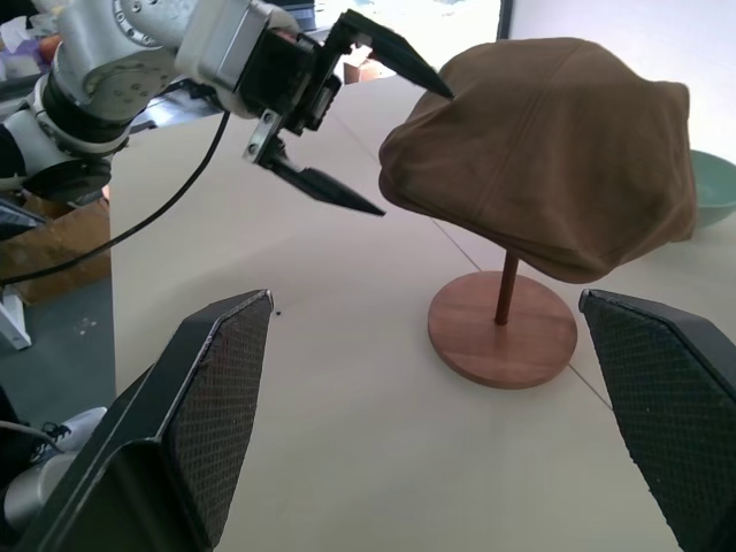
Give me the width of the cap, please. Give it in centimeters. 17.8 cm.
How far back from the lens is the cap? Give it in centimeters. 26.2 cm.
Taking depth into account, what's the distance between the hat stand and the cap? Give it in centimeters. 19.3 cm.
